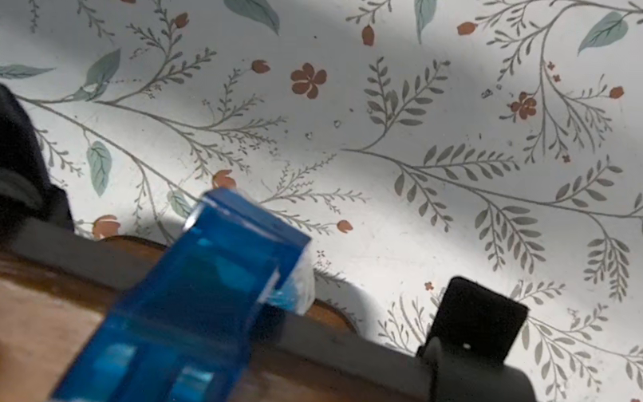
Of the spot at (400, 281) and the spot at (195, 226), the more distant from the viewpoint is the spot at (400, 281).
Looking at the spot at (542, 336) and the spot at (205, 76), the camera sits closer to the spot at (542, 336).
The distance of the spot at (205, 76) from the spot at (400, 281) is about 129 mm.
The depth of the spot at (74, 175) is 274 mm.
